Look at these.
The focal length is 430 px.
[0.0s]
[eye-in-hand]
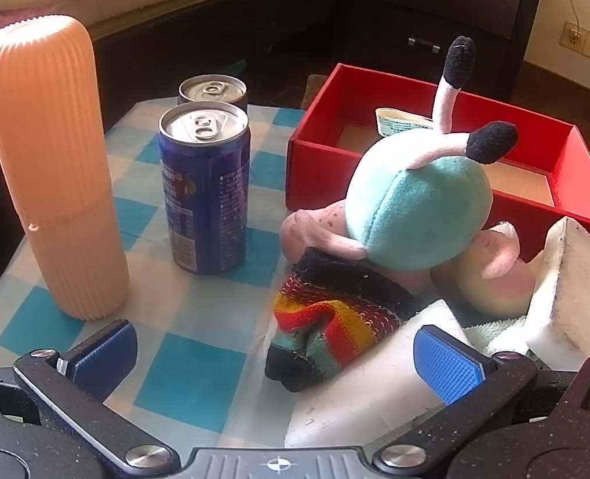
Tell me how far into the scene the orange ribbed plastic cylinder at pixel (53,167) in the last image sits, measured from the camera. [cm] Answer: about 17.8 cm
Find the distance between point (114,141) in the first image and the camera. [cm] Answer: about 41.8 cm
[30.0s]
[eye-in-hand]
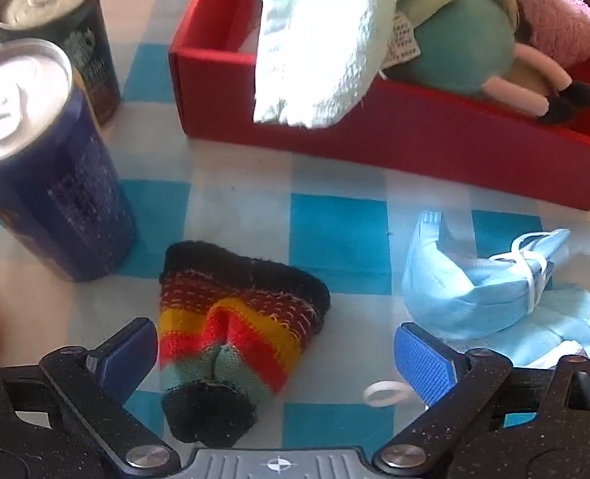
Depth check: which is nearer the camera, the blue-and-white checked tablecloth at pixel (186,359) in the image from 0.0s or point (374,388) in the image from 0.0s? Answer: point (374,388) in the image from 0.0s
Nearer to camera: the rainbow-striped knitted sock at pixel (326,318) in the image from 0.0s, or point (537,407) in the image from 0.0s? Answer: point (537,407) in the image from 0.0s
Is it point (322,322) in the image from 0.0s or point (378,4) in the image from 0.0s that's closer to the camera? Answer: point (322,322) in the image from 0.0s
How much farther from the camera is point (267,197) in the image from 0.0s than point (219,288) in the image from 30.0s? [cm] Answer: 19.7 cm
